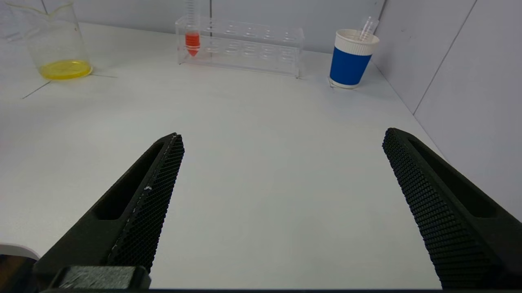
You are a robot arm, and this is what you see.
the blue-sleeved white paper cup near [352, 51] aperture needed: 6 cm
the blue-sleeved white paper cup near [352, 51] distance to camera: 45 cm
